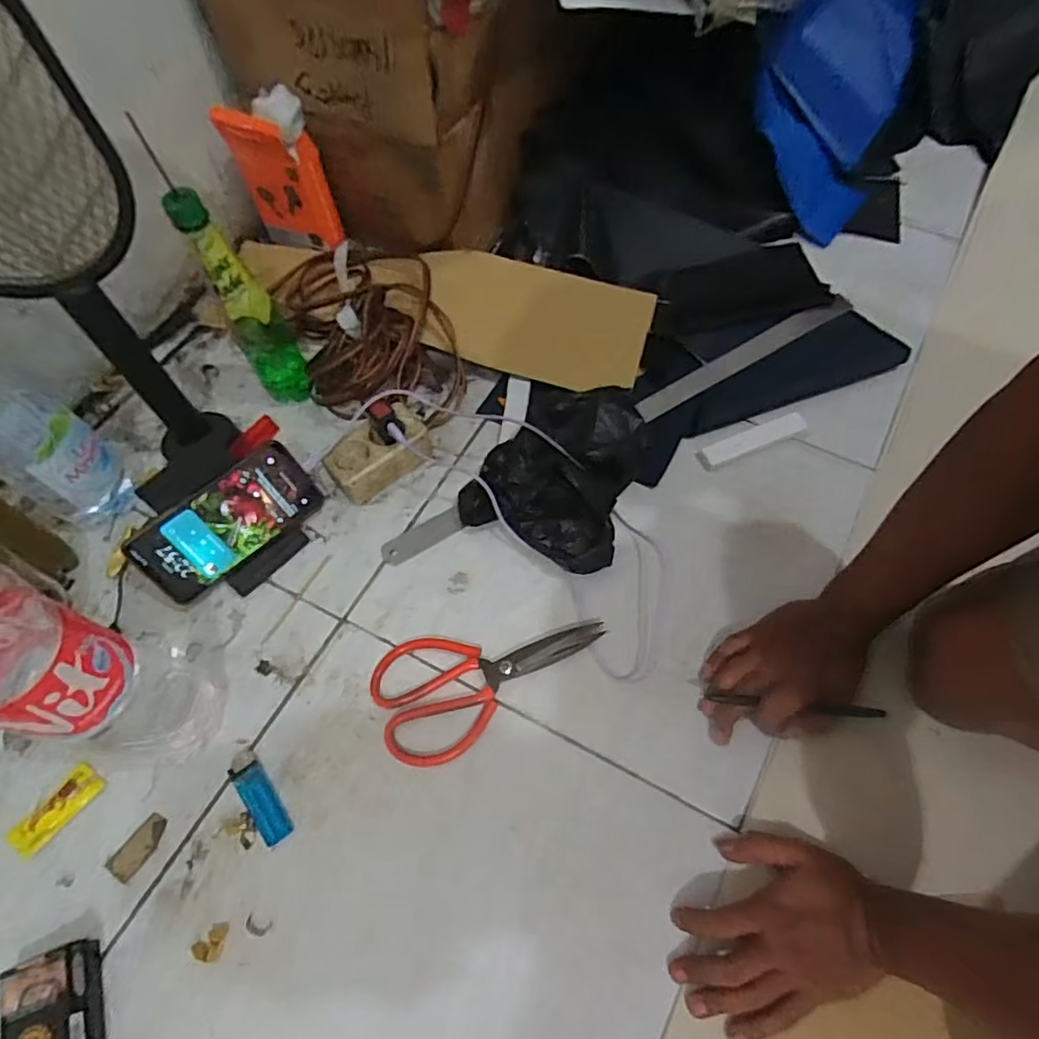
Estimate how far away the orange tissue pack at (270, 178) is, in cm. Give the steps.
Edge pixels: (266, 94), (333, 250)
True size ≈ 20.5 cm
Size in the image = √((333 - 266)² + (250 - 94)²) = 170 px
Focal length ≈ 590 px
Distance from the camera = focal length × true size / size in the image = 590 × 20.5 / 170 = 71.1 cm
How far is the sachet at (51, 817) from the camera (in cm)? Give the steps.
Edge pixels: (15, 851), (97, 772)
True size ≈ 9.7 cm
Size in the image = √((97 - 15)² + (851 - 772)²) = 114 px
Distance from the camera = focal length × true size / size in the image = 590 × 9.7 / 114 = 50.2 cm
